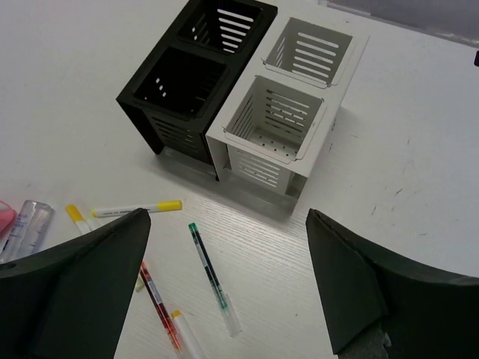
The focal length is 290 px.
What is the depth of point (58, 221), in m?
0.401
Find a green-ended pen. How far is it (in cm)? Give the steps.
Position in the image: (228, 313)
Opposite edges: (192, 223), (236, 334)
Size in the image = sqrt((236 - 192)^2 + (334 - 223)^2) = 119 px
Actual size: about 14.3 cm
Depth = focal length * actual size / size in the image = 290 * 14.3 / 119 = 34.8 cm
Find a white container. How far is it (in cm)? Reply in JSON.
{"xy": [266, 134], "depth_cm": 40.3}
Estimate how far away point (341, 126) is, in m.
0.427
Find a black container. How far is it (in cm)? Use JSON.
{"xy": [174, 96], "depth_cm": 38.2}
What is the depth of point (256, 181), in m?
0.370
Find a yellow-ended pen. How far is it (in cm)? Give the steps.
Position in the image: (168, 206)
Opposite edges: (91, 213), (182, 204)
Size in the image = sqrt((182 - 91)^2 + (213 - 204)^2) = 91 px
Actual size: about 12.8 cm
Depth = focal length * actual size / size in the image = 290 * 12.8 / 91 = 40.8 cm
